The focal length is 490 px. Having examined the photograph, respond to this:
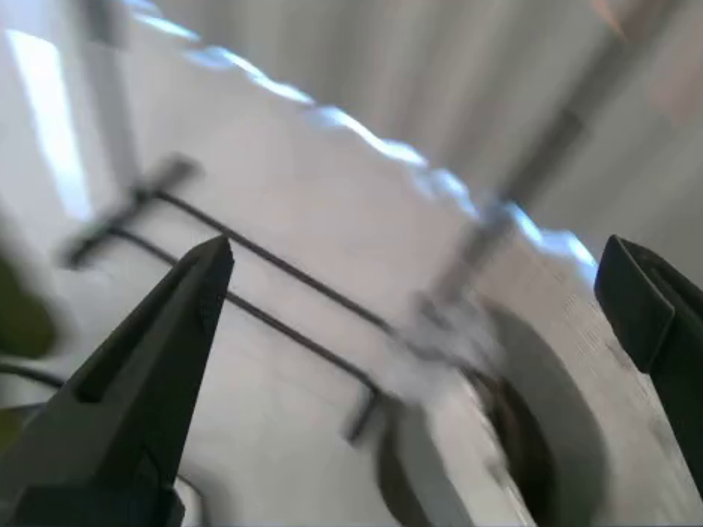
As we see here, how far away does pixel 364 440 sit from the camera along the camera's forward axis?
1.03m

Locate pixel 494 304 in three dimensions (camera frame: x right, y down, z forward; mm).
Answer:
(275, 78, 923)

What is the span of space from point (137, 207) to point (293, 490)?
75.1 centimetres

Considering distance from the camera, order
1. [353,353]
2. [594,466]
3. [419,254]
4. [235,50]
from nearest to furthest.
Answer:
[594,466] → [353,353] → [419,254] → [235,50]

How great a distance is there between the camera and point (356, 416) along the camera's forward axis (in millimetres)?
1055

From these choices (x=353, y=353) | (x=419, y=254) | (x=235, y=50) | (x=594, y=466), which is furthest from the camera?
(x=235, y=50)

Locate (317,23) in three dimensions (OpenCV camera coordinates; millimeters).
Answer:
(-93, -665, 1351)

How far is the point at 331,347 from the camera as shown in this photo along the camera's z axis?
1.13 meters

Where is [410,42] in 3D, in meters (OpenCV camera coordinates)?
(0.154, -0.574, 1.257)

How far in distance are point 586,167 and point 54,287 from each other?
1.30m

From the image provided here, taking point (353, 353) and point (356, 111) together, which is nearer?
point (353, 353)

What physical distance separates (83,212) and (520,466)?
113.3cm

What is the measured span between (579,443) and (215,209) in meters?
0.98

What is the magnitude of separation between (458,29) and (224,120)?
0.71 meters

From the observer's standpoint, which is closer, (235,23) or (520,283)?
(520,283)

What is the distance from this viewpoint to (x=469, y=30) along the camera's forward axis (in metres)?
1.17

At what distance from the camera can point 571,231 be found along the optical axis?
1.43 metres

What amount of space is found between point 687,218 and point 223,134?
4.181 ft

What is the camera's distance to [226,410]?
100.7cm

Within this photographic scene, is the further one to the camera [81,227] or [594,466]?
[81,227]

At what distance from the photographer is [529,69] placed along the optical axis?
45.24 inches

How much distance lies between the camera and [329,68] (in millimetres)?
1426

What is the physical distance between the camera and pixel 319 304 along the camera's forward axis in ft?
3.88
